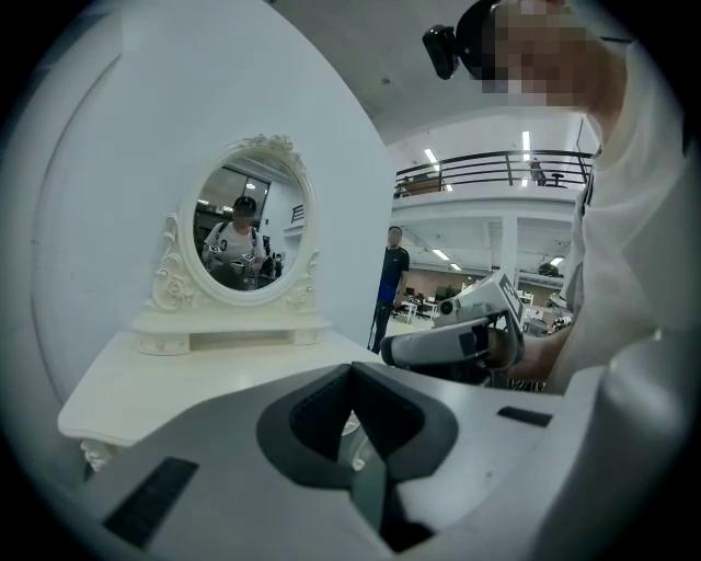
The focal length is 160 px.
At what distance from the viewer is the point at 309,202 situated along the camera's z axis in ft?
2.280

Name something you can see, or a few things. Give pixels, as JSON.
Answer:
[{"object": "tabletop", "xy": [165, 378]}]

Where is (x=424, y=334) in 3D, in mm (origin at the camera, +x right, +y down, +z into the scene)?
(58, 42, 118)

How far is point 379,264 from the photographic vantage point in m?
1.146

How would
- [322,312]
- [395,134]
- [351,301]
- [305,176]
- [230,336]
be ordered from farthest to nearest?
1. [395,134]
2. [351,301]
3. [322,312]
4. [305,176]
5. [230,336]

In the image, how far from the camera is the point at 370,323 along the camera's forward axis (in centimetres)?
116.9

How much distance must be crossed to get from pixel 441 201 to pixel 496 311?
9.054ft

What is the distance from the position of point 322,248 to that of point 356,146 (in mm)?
672

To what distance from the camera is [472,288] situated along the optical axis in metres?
0.176

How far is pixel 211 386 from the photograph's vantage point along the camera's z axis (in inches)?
11.59

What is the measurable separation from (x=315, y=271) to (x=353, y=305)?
1.152 ft

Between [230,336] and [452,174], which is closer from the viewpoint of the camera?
[230,336]

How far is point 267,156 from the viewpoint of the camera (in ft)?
1.779

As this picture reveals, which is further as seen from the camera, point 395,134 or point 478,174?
point 395,134

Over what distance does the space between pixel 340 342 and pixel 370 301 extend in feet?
1.448

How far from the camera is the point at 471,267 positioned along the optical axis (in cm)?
454.1

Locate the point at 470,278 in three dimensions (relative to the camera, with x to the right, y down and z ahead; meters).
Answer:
(3.826, -0.064, 4.565)

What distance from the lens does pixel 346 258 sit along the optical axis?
0.916m
